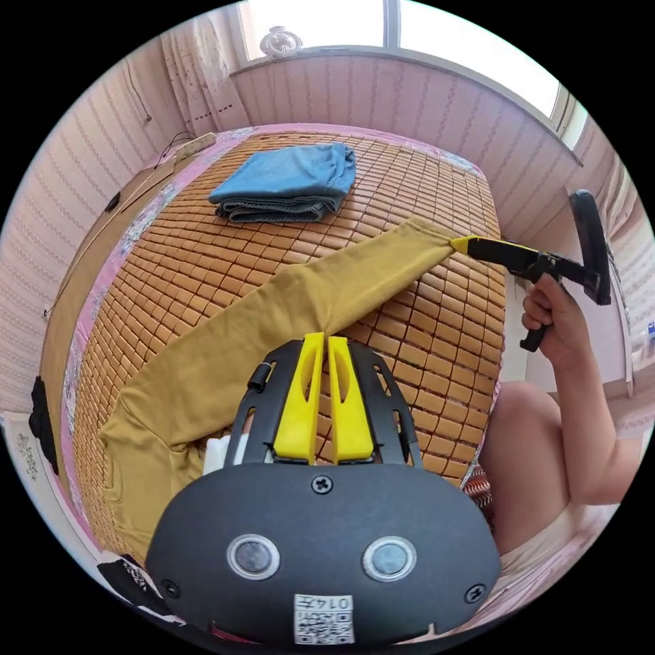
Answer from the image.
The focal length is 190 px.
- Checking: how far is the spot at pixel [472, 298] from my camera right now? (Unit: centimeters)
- 22.9 centimeters
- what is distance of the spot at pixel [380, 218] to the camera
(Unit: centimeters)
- 27.4 centimeters
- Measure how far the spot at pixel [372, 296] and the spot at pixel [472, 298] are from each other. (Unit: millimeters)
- 159 millimeters
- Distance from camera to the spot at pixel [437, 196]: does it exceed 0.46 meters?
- no
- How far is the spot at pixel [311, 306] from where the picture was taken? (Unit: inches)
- 8.4 inches
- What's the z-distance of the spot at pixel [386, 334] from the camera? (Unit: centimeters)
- 22.0 centimeters
